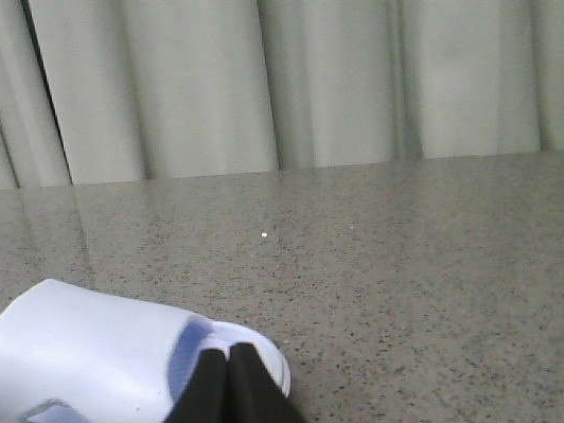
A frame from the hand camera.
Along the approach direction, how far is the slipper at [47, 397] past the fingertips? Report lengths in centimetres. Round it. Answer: Close to 7 cm.
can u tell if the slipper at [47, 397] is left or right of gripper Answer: Pretty sure it's left.
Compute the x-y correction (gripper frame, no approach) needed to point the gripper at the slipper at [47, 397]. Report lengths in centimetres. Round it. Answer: It's 7 cm to the left and 6 cm down in the gripper's frame.
